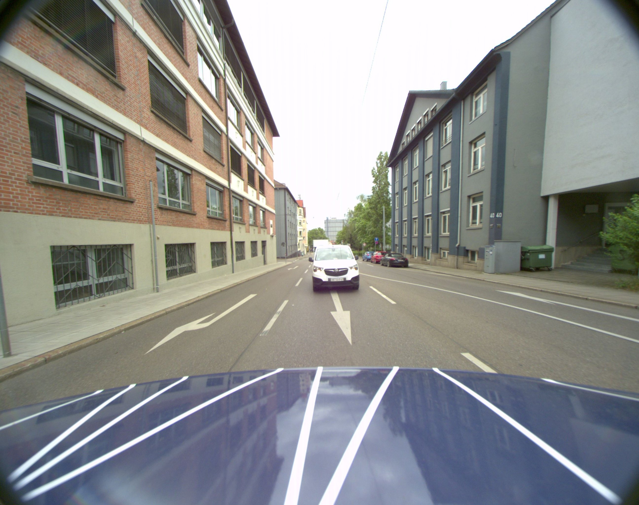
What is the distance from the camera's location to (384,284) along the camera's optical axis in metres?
10.6

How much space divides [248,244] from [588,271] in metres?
22.3

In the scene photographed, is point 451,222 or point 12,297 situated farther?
point 451,222

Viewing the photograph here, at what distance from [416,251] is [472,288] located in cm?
1643

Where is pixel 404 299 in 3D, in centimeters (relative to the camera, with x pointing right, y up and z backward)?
(274, -143, -730)

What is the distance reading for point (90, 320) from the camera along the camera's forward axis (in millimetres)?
5626

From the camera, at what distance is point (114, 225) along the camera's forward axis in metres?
7.06

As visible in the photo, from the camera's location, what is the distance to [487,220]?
14166mm

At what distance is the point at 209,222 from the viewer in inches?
517

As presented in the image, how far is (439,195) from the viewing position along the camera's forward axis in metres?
19.6

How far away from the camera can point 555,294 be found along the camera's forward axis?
801 centimetres

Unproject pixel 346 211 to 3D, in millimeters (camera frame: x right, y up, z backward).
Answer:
(7685, 12656, -65718)

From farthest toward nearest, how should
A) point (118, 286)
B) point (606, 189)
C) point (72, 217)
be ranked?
point (606, 189), point (118, 286), point (72, 217)

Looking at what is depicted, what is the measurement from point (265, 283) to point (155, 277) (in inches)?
206

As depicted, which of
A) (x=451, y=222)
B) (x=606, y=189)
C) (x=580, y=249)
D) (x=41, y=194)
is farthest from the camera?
(x=451, y=222)

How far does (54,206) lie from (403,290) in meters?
10.7

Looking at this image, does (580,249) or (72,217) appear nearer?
(72,217)

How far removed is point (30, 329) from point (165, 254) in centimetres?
481

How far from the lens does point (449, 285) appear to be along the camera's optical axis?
10.5m

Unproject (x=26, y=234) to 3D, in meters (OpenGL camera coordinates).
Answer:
(-6.48, 0.45, -4.95)

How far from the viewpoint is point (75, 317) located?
5845mm

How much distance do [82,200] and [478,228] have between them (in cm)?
1917

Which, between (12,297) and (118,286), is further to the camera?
(118,286)
